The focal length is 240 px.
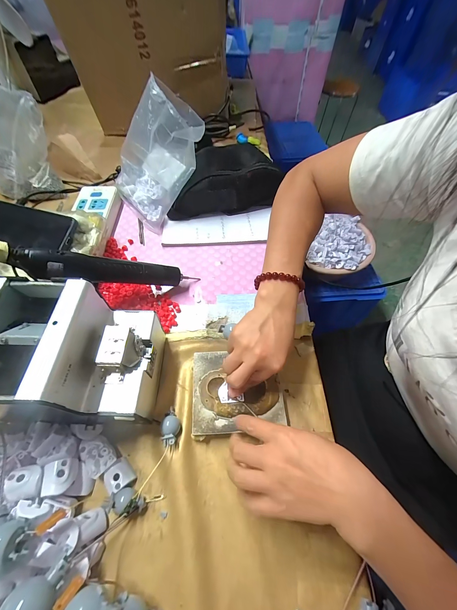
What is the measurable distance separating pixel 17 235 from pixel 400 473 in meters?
0.690

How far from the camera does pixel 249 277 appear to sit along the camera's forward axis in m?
0.449

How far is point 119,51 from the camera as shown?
27.57 inches

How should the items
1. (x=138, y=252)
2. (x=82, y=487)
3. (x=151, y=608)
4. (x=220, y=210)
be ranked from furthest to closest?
(x=220, y=210) > (x=138, y=252) > (x=82, y=487) > (x=151, y=608)

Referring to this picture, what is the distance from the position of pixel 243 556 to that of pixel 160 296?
1.149ft

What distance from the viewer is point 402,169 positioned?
9.12 inches

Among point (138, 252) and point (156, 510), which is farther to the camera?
point (138, 252)

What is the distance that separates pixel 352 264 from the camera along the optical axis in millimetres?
845

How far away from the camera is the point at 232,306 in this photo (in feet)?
1.375

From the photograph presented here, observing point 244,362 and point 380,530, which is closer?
point 380,530

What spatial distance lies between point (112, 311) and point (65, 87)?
1518mm

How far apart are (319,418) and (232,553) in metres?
0.175

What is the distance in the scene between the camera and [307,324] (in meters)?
0.386

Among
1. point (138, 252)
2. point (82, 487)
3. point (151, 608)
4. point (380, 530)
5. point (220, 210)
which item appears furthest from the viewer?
point (220, 210)

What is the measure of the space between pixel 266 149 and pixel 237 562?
0.905m

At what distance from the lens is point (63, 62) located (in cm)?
114.1

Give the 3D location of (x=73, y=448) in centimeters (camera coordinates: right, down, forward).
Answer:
(-18.4, 17.1, 28.9)

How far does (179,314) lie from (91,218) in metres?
0.243

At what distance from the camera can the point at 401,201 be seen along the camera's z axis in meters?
0.249

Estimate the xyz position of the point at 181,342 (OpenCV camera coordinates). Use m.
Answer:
(-0.074, 0.058, 0.380)

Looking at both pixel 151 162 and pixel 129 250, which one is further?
pixel 151 162

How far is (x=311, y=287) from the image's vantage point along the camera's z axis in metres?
0.935

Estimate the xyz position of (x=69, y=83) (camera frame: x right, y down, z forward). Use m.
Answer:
(-0.768, -1.068, 1.175)
